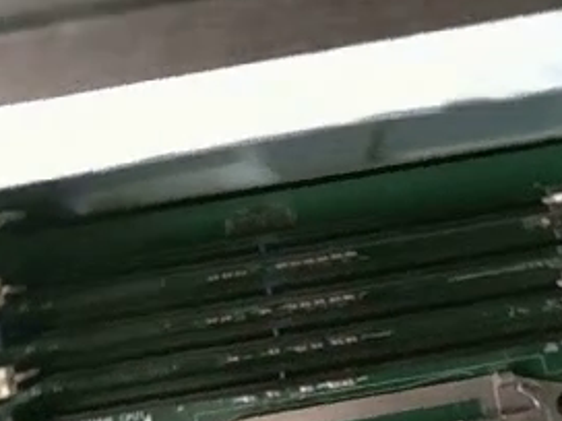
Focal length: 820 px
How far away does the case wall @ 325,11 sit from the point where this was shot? 5.3 cm
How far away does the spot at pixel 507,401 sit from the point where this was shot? 19.4 cm
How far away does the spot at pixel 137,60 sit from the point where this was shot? 5.4 cm
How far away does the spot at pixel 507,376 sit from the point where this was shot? 19.2 cm
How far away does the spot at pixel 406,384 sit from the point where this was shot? 19.7 cm
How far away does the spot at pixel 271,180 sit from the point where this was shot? 20.0 cm
